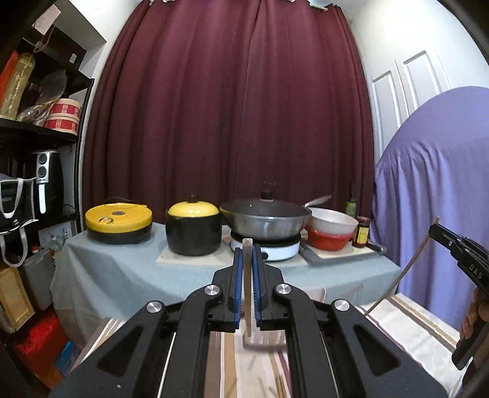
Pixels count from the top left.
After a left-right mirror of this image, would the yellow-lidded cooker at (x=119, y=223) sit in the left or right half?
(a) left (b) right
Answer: b
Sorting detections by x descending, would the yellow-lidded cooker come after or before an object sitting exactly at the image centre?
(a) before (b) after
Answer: b
